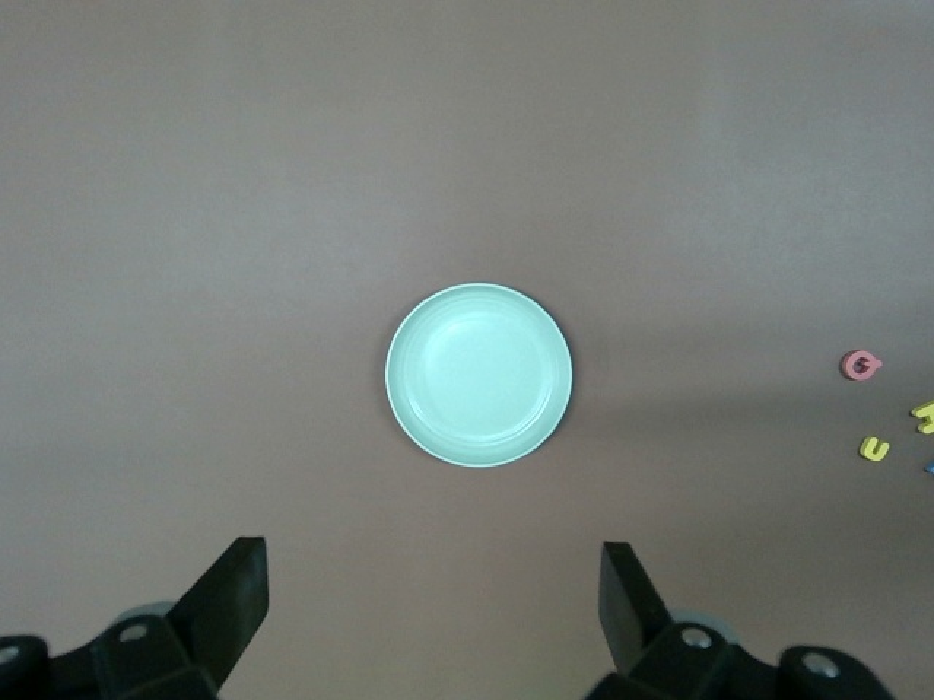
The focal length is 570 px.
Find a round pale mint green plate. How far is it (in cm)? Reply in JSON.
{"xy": [477, 363], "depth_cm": 62.7}
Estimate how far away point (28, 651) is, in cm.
9.7
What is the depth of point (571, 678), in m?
0.675
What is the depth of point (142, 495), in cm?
65.8
